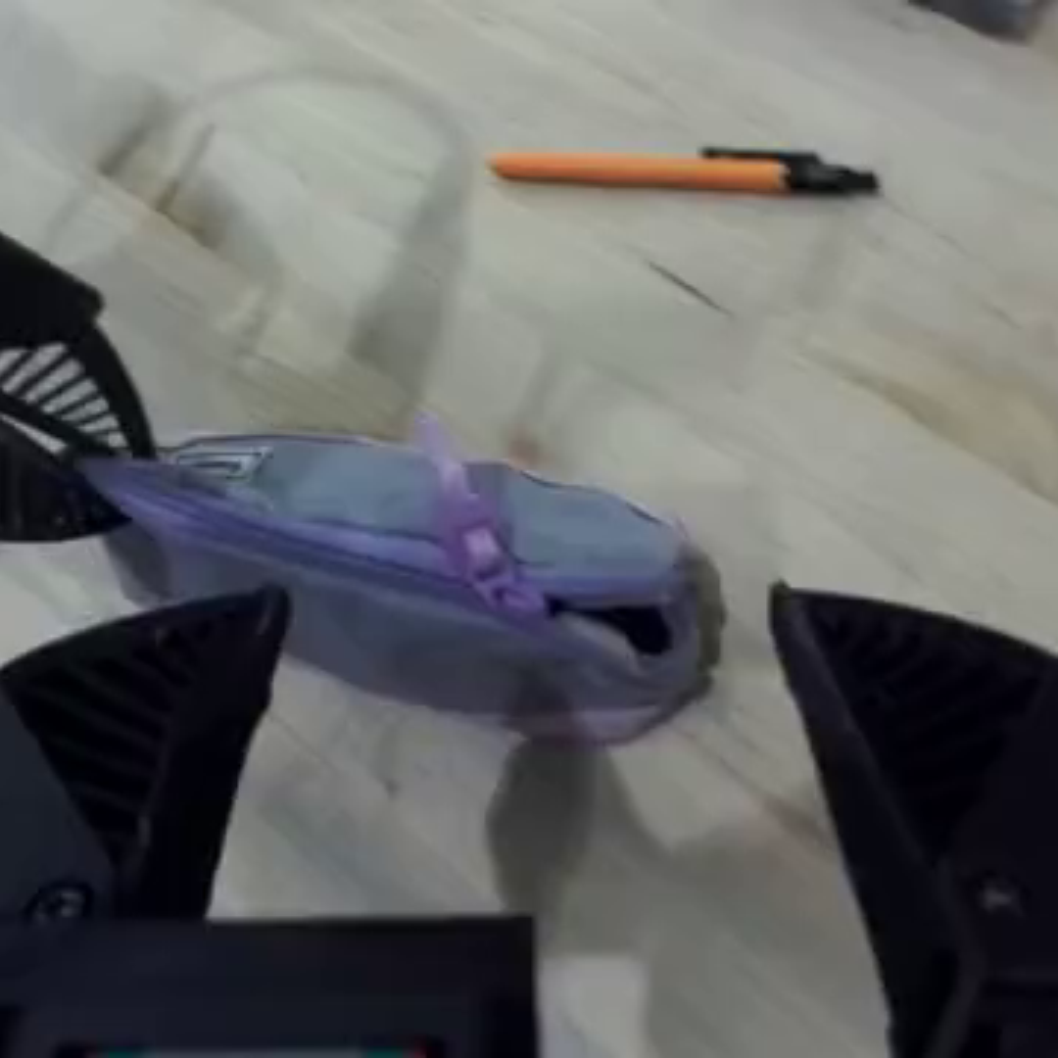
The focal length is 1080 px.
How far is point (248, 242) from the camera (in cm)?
44.7
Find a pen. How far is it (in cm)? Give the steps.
Pixel: (727, 171)
Edge pixels: (492, 159), (876, 176)
Size in the image = sqrt((876 - 492)^2 + (176 - 159)^2) = 384 px
Physical size: about 14.4 cm
Distance = focal length * physical size / size in the image = 1080 * 14.4 / 384 = 40.5 cm
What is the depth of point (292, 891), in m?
0.389
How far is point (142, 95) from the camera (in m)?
0.475
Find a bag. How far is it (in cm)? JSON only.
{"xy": [504, 601], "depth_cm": 29.1}
